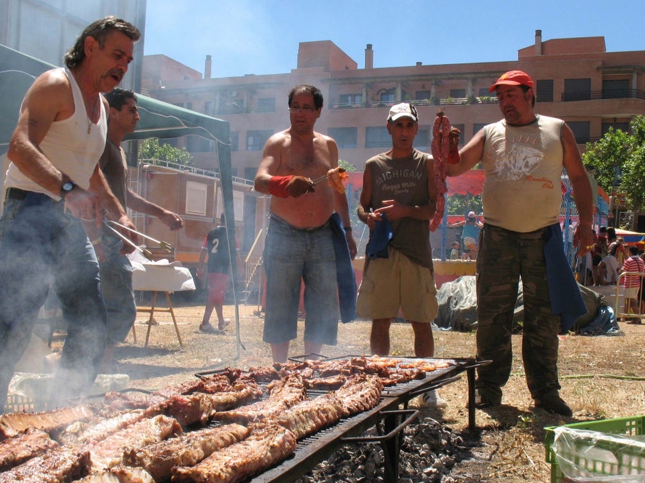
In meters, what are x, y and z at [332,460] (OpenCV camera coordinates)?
(0.05, 1.16, 3.19)

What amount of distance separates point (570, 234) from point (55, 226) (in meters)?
15.0

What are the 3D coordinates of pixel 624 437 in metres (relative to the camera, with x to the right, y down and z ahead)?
(1.47, 0.96, 2.98)

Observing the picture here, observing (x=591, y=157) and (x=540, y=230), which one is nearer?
(x=540, y=230)

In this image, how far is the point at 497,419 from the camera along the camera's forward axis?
4.34m

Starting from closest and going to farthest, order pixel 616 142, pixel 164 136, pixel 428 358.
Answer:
pixel 428 358
pixel 164 136
pixel 616 142

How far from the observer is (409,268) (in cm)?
475

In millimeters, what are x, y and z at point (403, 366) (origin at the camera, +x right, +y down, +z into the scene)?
(461, 712, 3455)

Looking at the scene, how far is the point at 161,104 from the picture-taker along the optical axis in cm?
721

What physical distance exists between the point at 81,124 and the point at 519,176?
2994mm

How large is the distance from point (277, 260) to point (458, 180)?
33.0ft

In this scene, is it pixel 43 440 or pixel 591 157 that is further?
pixel 591 157

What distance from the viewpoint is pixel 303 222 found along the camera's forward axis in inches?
184

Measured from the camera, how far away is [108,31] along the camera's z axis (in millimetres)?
3187

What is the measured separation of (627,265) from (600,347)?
279 inches

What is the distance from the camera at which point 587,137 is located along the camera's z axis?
47.2m

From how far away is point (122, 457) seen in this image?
1.73 m

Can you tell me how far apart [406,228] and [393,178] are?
0.44m

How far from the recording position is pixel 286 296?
15.3 feet

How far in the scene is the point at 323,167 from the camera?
4.83 m

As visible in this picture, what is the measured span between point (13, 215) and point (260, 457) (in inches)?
81.7

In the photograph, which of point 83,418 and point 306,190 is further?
point 306,190

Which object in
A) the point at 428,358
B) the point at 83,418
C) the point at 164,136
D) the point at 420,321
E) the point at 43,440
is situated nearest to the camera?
the point at 43,440
